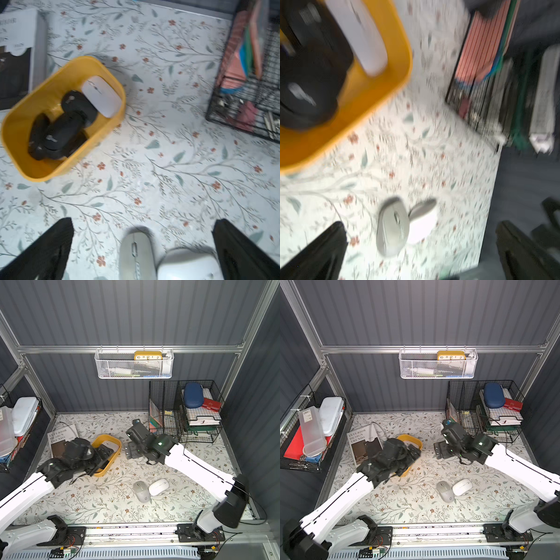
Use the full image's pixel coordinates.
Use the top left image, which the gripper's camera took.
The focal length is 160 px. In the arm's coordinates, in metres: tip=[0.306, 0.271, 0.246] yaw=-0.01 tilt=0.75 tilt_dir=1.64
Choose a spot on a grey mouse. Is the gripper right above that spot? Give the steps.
Grey mouse: pixel (135, 254)
Going straight down, the gripper lands at: (154, 198)
Offset right in the picture ≈ -0.036 m
Offset up in the picture ≈ -0.088 m
Picture right, in the arm's axes = (cos(yaw), sin(yaw)) = (cos(-0.01), sin(-0.01)) = (1.000, -0.010)
Picture up, in the arm's axes = (-sin(yaw), cos(yaw)) = (0.010, 1.000)
Move = offset right × picture right + offset up × picture up = -0.036 × (1.000, -0.010) + (-0.088) × (0.010, 1.000) = (-0.037, -0.088) m
New position = tip + move = (0.306, 0.271) + (-0.037, -0.088) = (0.269, 0.183) m
Length of the move = √((-0.037)² + (-0.088)²) = 0.095 m
Lined up (within 0.02 m)? 0.095 ≥ 0.02, so no
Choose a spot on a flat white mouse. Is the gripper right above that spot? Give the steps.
Flat white mouse: pixel (102, 96)
Going straight down, the gripper lands at: (154, 198)
Offset right in the picture ≈ -0.117 m
Offset up in the picture ≈ 0.209 m
Picture right, in the arm's axes = (cos(yaw), sin(yaw)) = (cos(-0.01), sin(-0.01)) = (1.000, -0.010)
Picture up, in the arm's axes = (-sin(yaw), cos(yaw)) = (0.010, 1.000)
Move = offset right × picture right + offset up × picture up = -0.117 × (1.000, -0.010) + 0.209 × (0.010, 1.000) = (-0.115, 0.210) m
New position = tip + move = (0.306, 0.271) + (-0.115, 0.210) = (0.191, 0.481) m
Length of the move = √((-0.115)² + 0.210²) = 0.239 m
Lined up (within 0.02 m)? 0.239 ≥ 0.02, so no
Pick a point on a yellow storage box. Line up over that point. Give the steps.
Yellow storage box: pixel (12, 143)
Going straight down, the gripper lands at: (154, 198)
Offset right in the picture ≈ -0.289 m
Offset up in the picture ≈ 0.100 m
Picture right, in the arm's axes = (cos(yaw), sin(yaw)) = (cos(-0.01), sin(-0.01)) = (1.000, -0.010)
Picture up, in the arm's axes = (-sin(yaw), cos(yaw)) = (0.010, 1.000)
Move = offset right × picture right + offset up × picture up = -0.289 × (1.000, -0.010) + 0.100 × (0.010, 1.000) = (-0.288, 0.103) m
New position = tip + move = (0.306, 0.271) + (-0.288, 0.103) = (0.018, 0.374) m
Length of the move = √((-0.288)² + 0.103²) = 0.306 m
Lined up before the move (within 0.02 m)? 0.306 ≥ 0.02, so no
